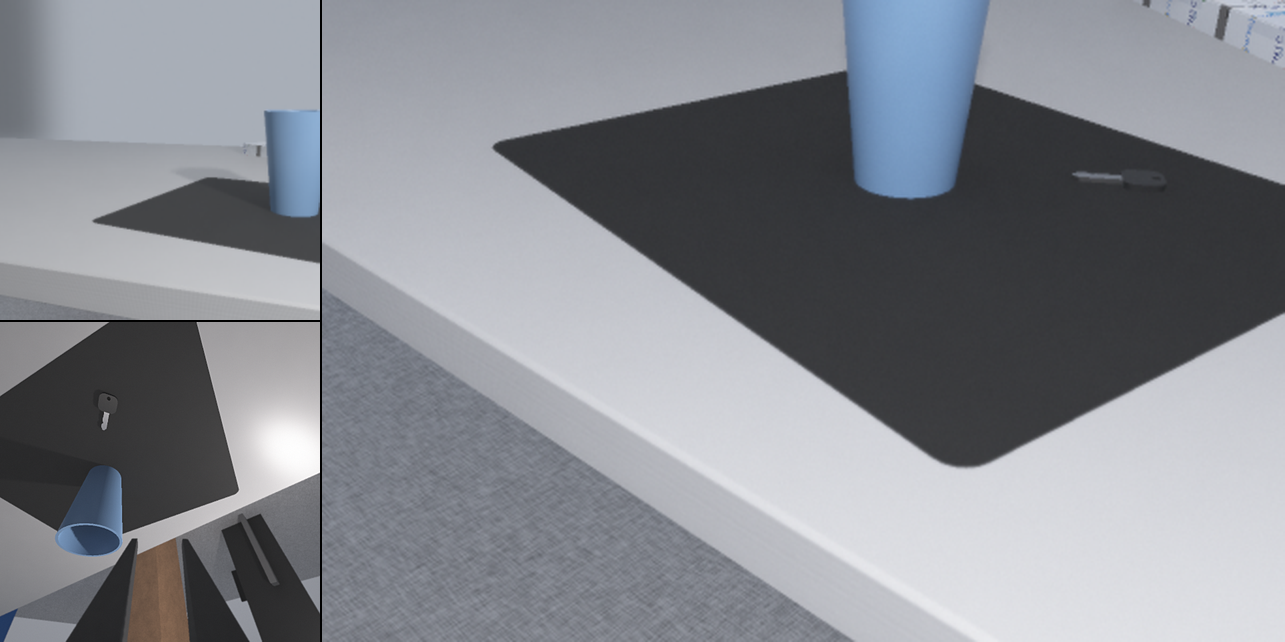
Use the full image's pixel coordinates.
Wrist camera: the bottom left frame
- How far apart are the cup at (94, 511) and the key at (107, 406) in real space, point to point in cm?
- 12 cm
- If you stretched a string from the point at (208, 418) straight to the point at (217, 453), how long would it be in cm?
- 6 cm
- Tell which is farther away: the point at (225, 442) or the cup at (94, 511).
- the point at (225, 442)
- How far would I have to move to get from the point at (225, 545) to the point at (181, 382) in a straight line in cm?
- 232 cm
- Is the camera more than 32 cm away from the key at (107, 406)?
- no
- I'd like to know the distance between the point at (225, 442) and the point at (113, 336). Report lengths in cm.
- 18 cm
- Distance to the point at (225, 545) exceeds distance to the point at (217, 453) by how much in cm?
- 194 cm
